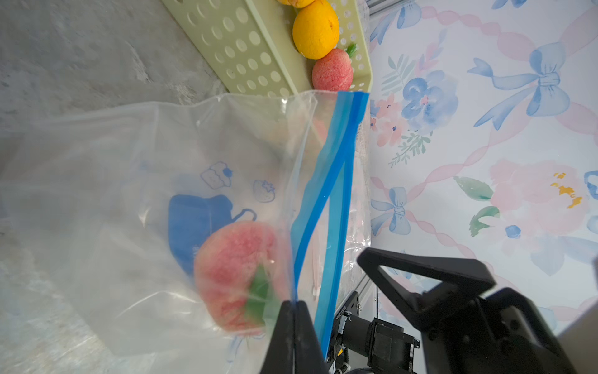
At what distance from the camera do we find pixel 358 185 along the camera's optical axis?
553 millimetres

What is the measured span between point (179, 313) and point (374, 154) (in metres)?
0.656

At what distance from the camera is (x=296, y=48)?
31.0 centimetres

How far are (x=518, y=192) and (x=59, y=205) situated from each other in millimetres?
788

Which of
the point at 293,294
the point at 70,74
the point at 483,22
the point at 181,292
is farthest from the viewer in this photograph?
the point at 483,22

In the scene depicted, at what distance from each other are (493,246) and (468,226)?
0.220 ft

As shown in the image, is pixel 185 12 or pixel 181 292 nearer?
pixel 185 12

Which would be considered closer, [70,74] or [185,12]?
[70,74]

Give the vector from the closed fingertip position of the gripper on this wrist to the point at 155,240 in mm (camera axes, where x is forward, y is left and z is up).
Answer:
(73, 112, 13)

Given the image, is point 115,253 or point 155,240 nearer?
point 115,253

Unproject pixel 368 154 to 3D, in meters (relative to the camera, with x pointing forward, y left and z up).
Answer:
(0.621, -0.220, 0.098)

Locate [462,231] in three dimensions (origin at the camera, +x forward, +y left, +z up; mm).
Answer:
(580, -467, -106)

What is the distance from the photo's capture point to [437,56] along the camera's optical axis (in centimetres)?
56.6

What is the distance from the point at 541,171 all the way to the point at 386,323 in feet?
1.610

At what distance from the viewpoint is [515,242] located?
1.714 ft

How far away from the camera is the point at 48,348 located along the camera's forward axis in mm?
123

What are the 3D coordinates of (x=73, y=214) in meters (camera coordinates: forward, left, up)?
(0.130, 0.138, -0.014)

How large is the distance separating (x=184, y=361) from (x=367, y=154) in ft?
1.881

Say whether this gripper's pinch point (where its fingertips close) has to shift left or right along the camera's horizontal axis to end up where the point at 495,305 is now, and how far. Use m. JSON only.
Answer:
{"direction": "right", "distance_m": 0.127}

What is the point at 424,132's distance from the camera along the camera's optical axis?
605 millimetres

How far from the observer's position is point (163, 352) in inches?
6.90

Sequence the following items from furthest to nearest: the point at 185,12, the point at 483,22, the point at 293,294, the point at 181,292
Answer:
the point at 483,22 → the point at 181,292 → the point at 185,12 → the point at 293,294

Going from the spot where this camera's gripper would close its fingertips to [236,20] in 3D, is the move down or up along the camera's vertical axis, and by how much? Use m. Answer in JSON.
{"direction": "up", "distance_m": 0.163}

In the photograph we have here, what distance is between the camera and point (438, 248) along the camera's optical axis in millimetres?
619

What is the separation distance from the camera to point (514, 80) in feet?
1.612

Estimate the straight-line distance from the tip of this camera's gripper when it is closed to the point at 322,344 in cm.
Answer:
4.9

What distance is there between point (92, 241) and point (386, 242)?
2.383ft
